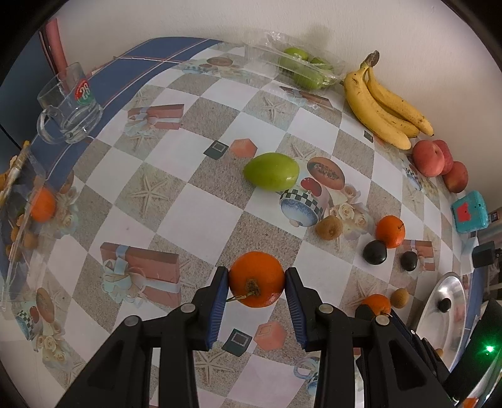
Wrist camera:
1. What's the grasp width for the green fruit at (274, 172) in centimetres? Number only.
4.9
2. What's farther from the viewpoint: the orange at (257, 272) or the small brown fruit at (328, 228)?
small brown fruit
